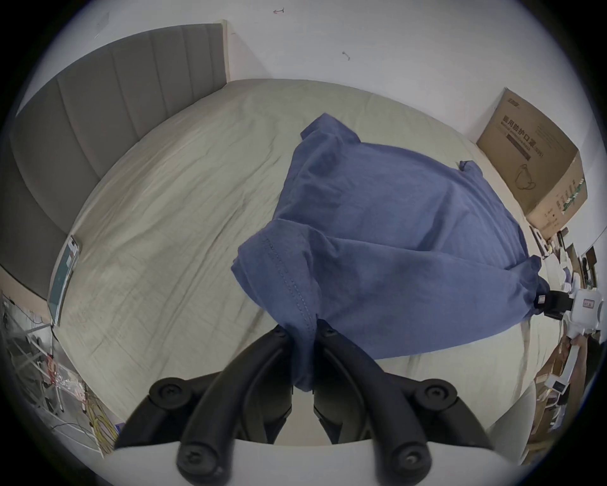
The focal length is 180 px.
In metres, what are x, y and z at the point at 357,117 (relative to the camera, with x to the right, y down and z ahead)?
(0.141, -0.332, 0.386)

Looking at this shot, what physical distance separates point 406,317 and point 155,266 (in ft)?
0.900

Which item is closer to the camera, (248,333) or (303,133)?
(248,333)

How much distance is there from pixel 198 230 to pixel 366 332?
205mm

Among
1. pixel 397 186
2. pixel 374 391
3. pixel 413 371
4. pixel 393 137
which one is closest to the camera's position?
pixel 374 391

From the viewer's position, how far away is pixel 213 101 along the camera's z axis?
1.417 ft

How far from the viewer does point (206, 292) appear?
15.1 centimetres

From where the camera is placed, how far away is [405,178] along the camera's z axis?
0.854 ft

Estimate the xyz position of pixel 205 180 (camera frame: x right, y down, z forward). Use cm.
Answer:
(-14.1, -9.2, 22.4)

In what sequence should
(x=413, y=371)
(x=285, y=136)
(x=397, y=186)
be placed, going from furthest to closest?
(x=285, y=136)
(x=397, y=186)
(x=413, y=371)

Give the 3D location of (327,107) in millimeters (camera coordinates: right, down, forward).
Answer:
(67, -383, 407)

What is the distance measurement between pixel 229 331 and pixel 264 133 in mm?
328

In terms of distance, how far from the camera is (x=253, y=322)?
143 millimetres

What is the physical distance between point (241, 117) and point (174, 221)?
309 millimetres

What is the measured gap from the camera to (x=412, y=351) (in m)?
0.136

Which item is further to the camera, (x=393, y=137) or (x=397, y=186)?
(x=393, y=137)

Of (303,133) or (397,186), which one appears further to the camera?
(303,133)

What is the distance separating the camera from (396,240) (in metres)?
0.200

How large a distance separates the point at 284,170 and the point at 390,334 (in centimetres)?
24.1

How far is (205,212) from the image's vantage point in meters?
0.196

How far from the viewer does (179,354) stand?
11.6cm

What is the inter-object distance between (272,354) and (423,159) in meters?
0.416

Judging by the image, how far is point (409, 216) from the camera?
0.222 metres
